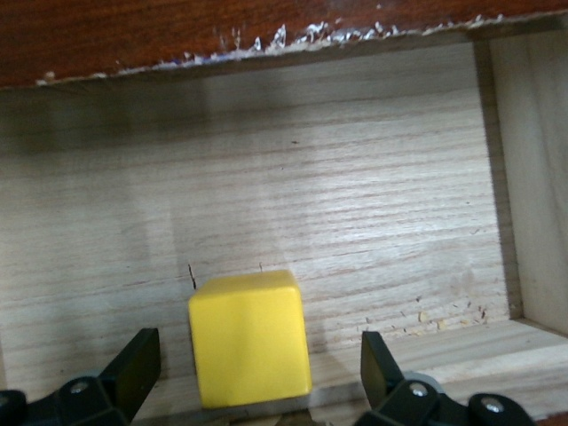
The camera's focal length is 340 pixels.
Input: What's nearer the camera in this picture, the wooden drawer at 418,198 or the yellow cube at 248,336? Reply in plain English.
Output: From the camera's viewpoint, the closer of the wooden drawer at 418,198 and the yellow cube at 248,336 is the yellow cube.
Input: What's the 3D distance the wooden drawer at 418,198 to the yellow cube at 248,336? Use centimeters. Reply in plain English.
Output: Measured point to point, the wooden drawer at 418,198 and the yellow cube at 248,336 are 12.6 centimeters apart.
